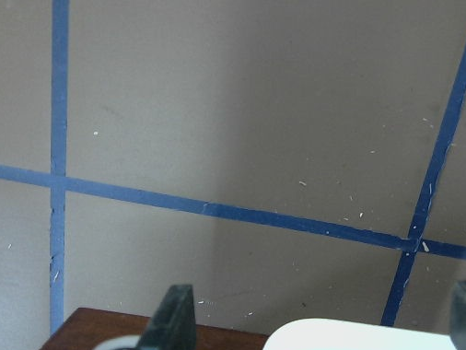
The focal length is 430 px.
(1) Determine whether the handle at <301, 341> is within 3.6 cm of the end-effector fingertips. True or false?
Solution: True
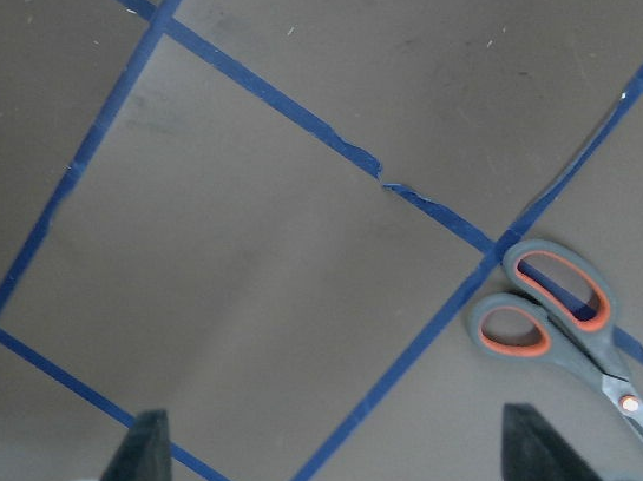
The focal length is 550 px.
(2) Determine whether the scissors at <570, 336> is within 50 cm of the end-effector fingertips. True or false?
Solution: True
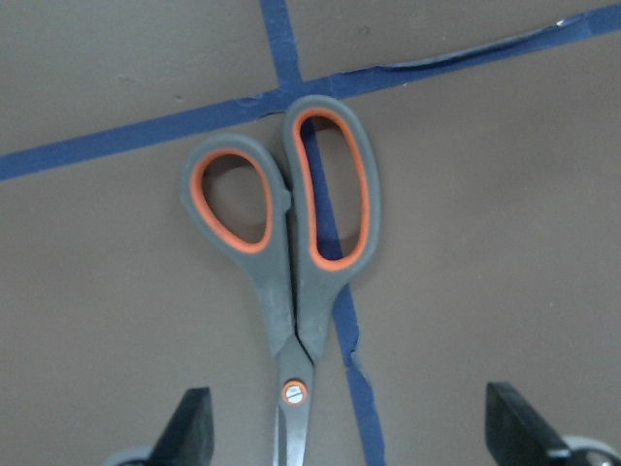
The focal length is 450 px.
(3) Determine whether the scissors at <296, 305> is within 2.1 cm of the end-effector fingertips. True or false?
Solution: False
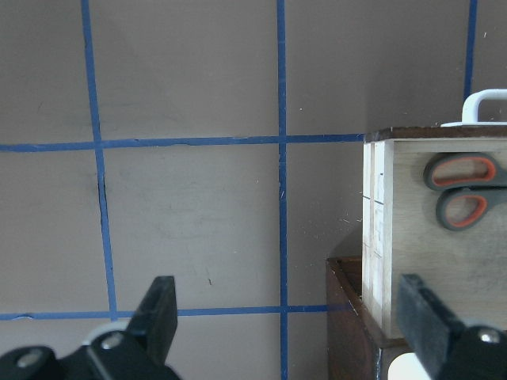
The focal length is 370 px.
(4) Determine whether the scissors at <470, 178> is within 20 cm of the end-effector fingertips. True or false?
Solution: False
